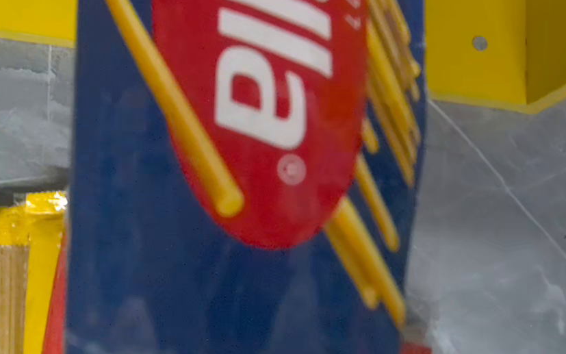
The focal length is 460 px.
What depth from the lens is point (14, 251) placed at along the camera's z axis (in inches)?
9.45

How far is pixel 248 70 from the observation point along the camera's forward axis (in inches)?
2.41

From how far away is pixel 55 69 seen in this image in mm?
287

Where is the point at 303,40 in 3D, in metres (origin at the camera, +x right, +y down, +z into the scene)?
(0.003, -0.018, 0.065)

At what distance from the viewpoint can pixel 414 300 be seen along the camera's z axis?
0.291 meters

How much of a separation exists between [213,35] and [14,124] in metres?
0.272

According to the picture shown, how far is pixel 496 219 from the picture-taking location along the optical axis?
1.006 feet

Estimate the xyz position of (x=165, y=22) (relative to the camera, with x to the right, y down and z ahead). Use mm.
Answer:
(-16, -20, 60)

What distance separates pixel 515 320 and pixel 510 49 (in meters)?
0.158

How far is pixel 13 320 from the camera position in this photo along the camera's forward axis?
0.769ft

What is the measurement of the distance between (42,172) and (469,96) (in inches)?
10.80

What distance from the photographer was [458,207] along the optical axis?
0.305 meters

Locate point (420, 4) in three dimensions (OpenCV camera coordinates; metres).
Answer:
(0.023, -0.028, 0.081)

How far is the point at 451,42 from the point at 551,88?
0.204 feet

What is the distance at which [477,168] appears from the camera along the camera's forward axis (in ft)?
1.020

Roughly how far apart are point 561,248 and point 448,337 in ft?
0.292

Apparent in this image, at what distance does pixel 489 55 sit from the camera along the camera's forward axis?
1.024 feet

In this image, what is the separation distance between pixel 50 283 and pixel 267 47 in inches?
8.72
